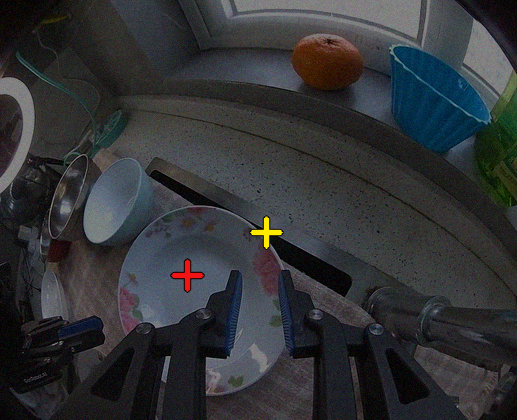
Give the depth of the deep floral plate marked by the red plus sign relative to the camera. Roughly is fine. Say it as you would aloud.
eight inches
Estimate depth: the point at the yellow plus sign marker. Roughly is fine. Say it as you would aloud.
nine inches
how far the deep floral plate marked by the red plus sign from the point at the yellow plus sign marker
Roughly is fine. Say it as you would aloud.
four inches
